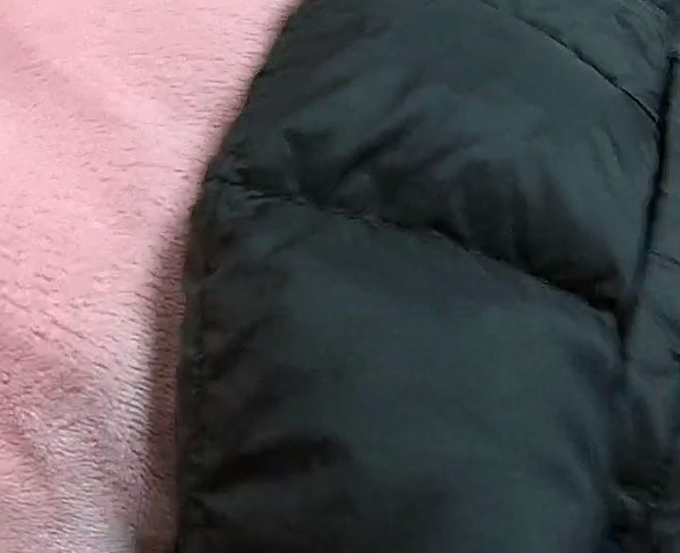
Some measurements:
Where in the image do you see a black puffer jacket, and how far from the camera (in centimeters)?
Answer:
(545,278), 10.7 centimeters
